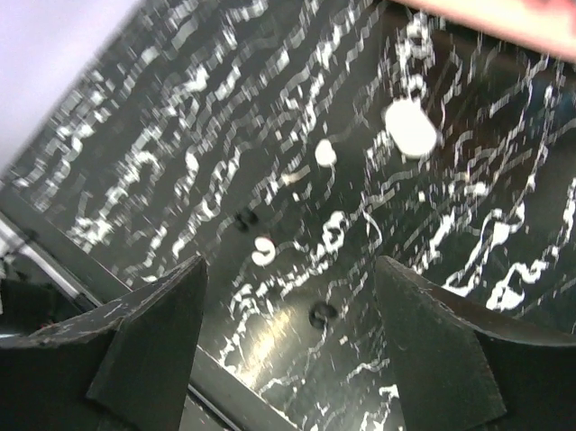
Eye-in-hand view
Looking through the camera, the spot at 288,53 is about 49.0 centimetres away.
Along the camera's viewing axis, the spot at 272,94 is 47.2 centimetres out.
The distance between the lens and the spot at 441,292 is 10.0 centimetres.
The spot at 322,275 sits 36.6 centimetres from the camera.
